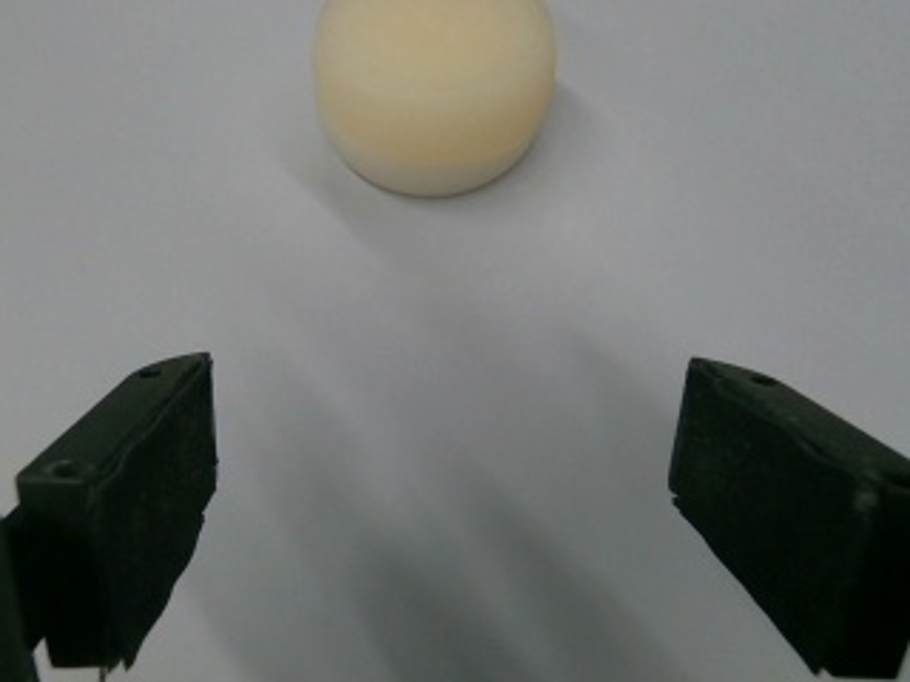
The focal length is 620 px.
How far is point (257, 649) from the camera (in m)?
0.127
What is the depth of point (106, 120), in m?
0.193
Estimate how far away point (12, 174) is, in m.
0.185
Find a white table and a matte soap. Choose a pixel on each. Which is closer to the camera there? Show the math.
White table: pixel (777, 214), depth ~ 16.7 cm
Matte soap: pixel (436, 86), depth ~ 14.6 cm
Comparison: 14.6 < 16.7
Closer to the camera: matte soap
